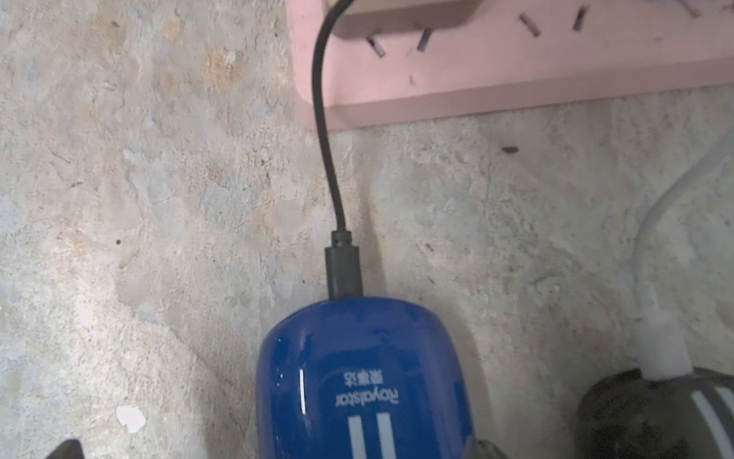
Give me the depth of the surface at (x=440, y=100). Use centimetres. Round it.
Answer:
14 centimetres
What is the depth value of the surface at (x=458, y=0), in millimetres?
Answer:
118 millimetres
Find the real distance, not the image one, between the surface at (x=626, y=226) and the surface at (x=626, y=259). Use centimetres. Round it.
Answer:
1 centimetre
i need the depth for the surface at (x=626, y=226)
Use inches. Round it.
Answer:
6 inches
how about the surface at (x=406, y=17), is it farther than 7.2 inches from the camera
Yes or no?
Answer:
No
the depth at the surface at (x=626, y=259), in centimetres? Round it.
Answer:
16 centimetres
